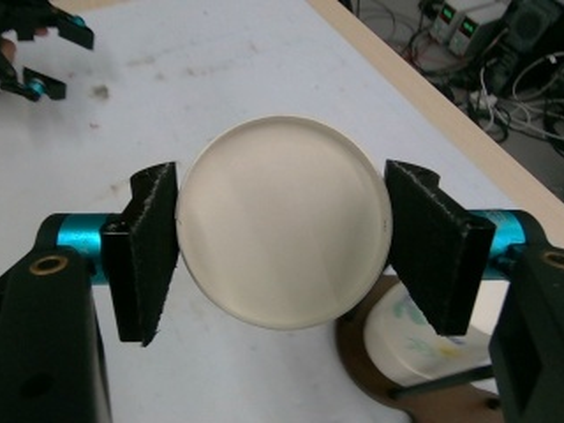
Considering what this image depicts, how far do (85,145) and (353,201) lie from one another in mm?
384

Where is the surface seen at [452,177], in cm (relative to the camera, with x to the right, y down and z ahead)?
(18.0, -3.6, 42.2)

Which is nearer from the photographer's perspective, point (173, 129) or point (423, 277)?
point (423, 277)

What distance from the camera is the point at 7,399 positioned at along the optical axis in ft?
0.140

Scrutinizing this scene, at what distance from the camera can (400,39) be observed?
1734 mm

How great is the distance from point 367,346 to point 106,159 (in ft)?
1.020

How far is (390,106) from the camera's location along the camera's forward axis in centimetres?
47.4

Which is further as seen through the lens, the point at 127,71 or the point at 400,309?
the point at 127,71

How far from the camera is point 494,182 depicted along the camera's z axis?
0.440 metres

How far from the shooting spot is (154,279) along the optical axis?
0.085 meters

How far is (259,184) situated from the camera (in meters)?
0.099

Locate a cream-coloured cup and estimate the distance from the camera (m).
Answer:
(282, 233), 0.099 m

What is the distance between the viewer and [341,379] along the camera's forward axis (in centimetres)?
30.1

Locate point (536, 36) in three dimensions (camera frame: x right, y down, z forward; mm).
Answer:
(860, -596, 1371)

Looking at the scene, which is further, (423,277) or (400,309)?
(400,309)

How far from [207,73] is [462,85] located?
138.4 centimetres

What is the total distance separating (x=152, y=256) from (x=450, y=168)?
407 mm

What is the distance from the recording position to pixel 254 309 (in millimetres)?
99
